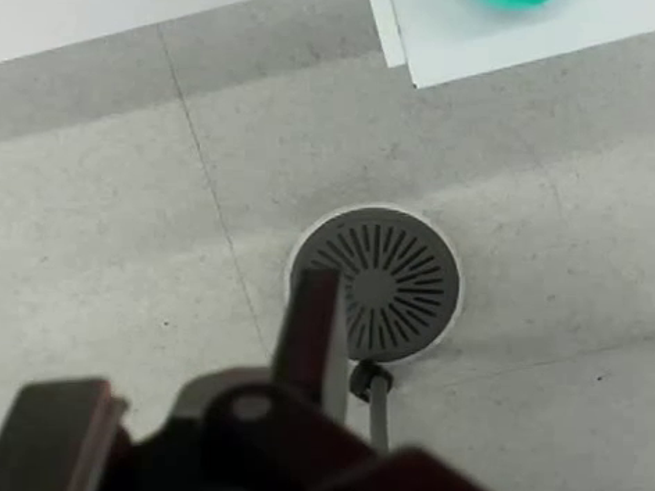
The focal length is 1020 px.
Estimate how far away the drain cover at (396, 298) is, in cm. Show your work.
Real size ≈ 21.4 cm
Edges: (336, 216), (431, 344)
Size in pixels = √((431 - 336)² + (344 - 216)²) = 159 px
Depth = focal length × real size / size in pixels = 1020 × 21.4 / 159 = 137.3 cm
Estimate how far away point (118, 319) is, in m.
1.359
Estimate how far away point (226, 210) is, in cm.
131.4
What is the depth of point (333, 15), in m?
1.238
